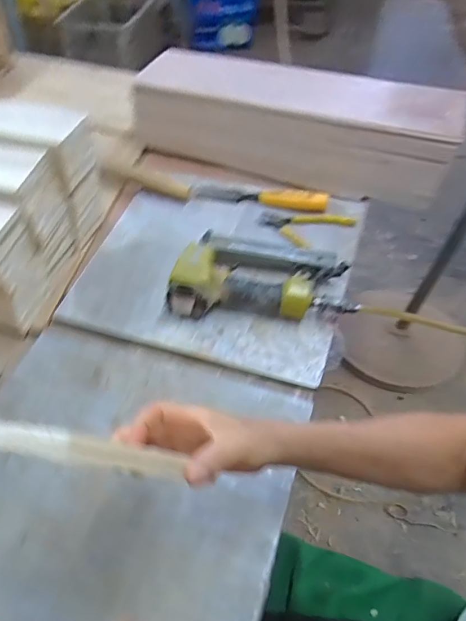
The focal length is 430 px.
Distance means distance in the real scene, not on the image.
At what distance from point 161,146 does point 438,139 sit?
47.9 centimetres

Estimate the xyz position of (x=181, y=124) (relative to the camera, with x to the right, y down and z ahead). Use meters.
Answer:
(-0.106, -0.324, 0.883)

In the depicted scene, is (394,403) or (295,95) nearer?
(295,95)

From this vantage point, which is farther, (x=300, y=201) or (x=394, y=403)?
(x=394, y=403)

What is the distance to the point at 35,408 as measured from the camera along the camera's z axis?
50.8cm

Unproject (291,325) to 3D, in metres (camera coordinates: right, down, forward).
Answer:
(0.077, 0.030, 0.643)

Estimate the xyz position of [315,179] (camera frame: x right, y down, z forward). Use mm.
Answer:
(130, -210, 848)

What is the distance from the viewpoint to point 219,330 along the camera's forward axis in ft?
2.06

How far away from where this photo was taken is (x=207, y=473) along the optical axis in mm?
306

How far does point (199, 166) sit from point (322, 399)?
0.79 metres

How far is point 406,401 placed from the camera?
1.39 meters

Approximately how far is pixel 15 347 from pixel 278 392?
385 mm

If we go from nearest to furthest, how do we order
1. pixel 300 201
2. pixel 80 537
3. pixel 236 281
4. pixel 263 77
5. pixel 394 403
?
pixel 80 537 < pixel 236 281 < pixel 300 201 < pixel 263 77 < pixel 394 403

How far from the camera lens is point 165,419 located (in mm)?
355

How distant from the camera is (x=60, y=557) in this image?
381mm

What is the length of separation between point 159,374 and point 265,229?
32.1cm

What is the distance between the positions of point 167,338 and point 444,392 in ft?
3.59

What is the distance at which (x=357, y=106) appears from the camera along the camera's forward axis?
3.015ft

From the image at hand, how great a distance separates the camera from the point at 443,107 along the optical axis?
0.87 meters

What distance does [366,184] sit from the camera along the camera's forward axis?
83.6 centimetres

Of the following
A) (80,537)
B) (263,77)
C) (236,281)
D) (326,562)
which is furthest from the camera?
(263,77)

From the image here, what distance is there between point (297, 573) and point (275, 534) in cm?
13.6

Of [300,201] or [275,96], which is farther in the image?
[275,96]
